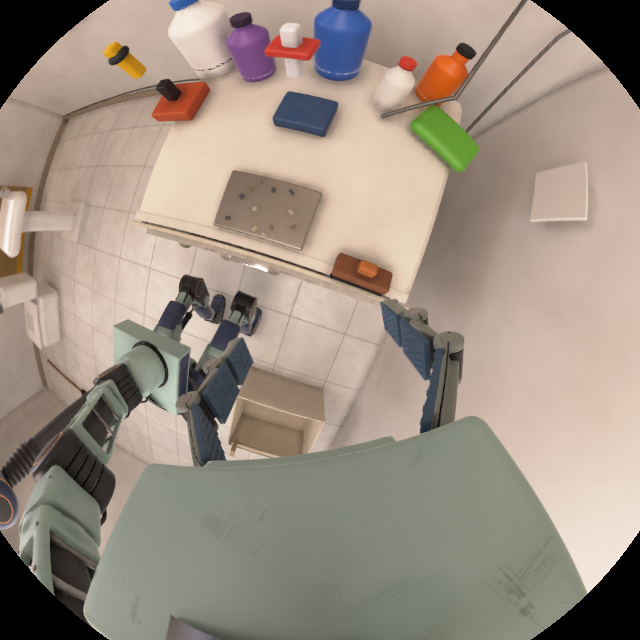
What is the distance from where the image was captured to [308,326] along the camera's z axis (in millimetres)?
1431

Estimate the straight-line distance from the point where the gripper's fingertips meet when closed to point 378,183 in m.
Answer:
0.454

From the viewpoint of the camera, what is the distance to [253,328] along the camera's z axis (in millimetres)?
1316

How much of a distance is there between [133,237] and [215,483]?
6.255ft

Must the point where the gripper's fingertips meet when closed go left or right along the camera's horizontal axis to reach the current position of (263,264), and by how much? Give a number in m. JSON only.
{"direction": "left", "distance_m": 0.123}

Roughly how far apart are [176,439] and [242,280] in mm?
1705

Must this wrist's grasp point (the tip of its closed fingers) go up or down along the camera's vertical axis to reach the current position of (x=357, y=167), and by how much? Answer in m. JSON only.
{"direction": "up", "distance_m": 0.362}

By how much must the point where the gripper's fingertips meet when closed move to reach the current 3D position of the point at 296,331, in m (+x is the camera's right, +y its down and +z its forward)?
(-0.142, 0.057, 1.269)

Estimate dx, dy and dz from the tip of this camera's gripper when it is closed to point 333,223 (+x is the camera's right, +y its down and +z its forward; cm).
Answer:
(3.4, -22.7, 30.9)

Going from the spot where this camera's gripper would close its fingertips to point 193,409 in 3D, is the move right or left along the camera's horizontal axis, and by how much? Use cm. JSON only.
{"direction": "left", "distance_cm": 5.9}

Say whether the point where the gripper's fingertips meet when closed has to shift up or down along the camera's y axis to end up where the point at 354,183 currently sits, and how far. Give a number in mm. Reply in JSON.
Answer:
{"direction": "up", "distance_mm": 322}

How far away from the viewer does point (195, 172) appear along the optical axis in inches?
16.96

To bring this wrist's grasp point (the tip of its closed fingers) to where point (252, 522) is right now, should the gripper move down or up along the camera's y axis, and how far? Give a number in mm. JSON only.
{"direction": "down", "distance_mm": 23}

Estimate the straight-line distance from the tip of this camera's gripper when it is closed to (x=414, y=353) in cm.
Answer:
7.6

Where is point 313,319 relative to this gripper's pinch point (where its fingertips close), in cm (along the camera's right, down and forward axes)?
(-3.5, -1.8, 125.0)

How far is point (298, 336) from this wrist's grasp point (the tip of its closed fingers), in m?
1.288

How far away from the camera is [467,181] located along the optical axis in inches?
33.90

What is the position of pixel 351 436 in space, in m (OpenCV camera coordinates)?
(0.206, 0.761, 1.369)

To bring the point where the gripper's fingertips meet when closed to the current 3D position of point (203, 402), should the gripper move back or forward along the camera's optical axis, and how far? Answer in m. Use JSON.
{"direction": "back", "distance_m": 0.055}

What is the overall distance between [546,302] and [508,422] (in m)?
0.324
